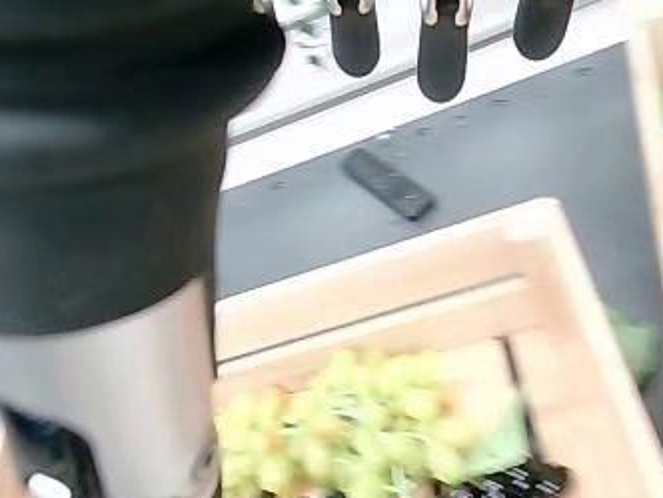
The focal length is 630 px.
<question>If I drew a straight line from point (604, 379) to point (554, 165), how long would it be? Give it in inches.</question>
<answer>11.9 in.</answer>
<question>If I drew a straight line from point (252, 409) to point (508, 425), how long would it be? Give it in inches.</question>
<answer>6.9 in.</answer>
<question>If I drew a straight line from point (150, 7) to point (574, 471), how long would it be? Give it in inches.</question>
<answer>14.6 in.</answer>
<question>Compute the depth of point (150, 7) in camera coordinates. Give it in inches.</question>
<answer>2.0 in.</answer>
<question>Distance of point (560, 131) from the lens? Give it in inches.</question>
<answer>21.8 in.</answer>
<question>From the camera's point of view, which is nearer: point (604, 379) or point (574, 471)?</question>
<answer>Point (604, 379).</answer>
<question>I'd like the distance from the camera to point (508, 425). Give it in inches.</question>
<answer>15.2 in.</answer>
